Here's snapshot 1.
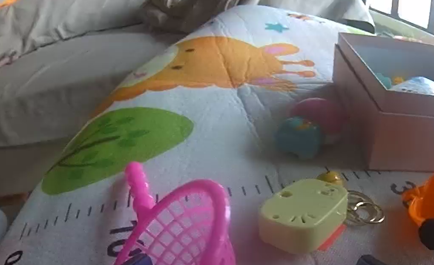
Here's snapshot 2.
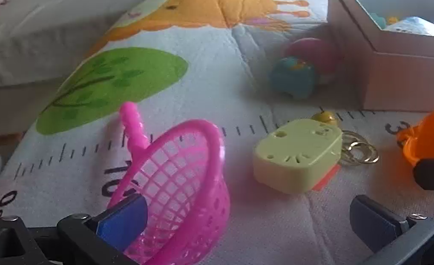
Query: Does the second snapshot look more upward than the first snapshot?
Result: no
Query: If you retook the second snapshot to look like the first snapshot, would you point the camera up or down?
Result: up
